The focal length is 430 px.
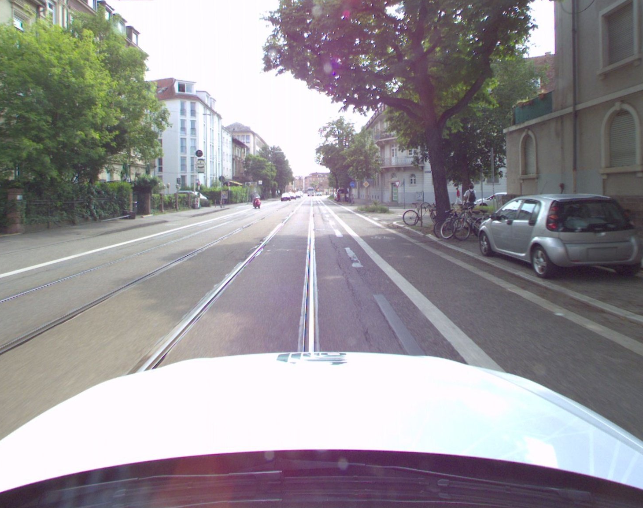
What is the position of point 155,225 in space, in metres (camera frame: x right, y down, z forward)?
(-8.86, -1.56, 22.38)

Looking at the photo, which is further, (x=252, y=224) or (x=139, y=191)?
(x=139, y=191)

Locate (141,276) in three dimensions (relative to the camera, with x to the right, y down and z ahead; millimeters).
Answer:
(-3378, 393, 7964)

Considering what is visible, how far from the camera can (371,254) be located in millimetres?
10552

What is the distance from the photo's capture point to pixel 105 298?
6276 mm

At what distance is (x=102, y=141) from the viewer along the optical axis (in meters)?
19.8

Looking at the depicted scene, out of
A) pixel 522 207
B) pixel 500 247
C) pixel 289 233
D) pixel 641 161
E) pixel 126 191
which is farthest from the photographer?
pixel 126 191

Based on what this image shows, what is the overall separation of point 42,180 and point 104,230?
3.82m

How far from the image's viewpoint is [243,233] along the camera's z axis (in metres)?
15.8

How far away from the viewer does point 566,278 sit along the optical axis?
7686mm

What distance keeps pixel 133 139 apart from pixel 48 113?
5.26 m

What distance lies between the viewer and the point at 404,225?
728 inches

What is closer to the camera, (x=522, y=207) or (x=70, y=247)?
(x=522, y=207)

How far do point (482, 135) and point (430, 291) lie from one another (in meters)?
26.4

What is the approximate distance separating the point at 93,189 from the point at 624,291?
22.1m

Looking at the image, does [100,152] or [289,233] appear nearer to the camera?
[289,233]

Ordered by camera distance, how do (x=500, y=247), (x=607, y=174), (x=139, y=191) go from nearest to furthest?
1. (x=500, y=247)
2. (x=607, y=174)
3. (x=139, y=191)

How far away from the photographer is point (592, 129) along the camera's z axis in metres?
13.6

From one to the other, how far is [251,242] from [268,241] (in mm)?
516

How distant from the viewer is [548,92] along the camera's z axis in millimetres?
16058

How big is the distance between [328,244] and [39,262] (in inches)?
286

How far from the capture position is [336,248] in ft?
37.9

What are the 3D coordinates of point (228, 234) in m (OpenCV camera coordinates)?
(-3.55, -0.77, 16.00)
